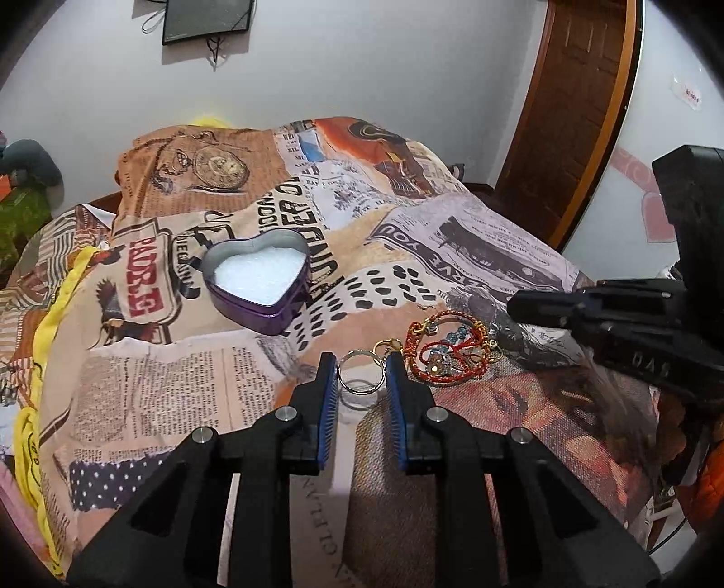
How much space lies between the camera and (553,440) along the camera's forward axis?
0.338 ft

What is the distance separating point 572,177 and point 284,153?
1751 millimetres

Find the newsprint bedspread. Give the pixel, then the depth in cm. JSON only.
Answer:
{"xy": [180, 385], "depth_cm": 16.1}

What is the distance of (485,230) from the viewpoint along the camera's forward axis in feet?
1.15

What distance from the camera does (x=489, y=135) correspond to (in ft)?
5.60

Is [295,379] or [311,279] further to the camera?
[311,279]

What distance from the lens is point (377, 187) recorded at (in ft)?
1.49

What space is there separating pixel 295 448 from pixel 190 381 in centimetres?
14.4

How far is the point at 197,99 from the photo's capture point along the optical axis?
882 millimetres

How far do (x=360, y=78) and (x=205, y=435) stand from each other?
1577 mm

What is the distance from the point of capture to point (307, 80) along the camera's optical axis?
1055 mm

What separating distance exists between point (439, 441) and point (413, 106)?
5.734ft

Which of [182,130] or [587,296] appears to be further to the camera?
[182,130]

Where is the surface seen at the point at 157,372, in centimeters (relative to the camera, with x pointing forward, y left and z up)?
(16.3, 15.7, -6.2)

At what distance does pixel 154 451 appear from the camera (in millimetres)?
119

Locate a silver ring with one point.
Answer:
[359, 377]

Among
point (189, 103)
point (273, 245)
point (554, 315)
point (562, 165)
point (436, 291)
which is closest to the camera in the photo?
point (554, 315)

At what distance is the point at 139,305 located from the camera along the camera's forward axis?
202 millimetres

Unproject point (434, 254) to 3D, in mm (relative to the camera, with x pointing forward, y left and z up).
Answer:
(257, -68, 35)
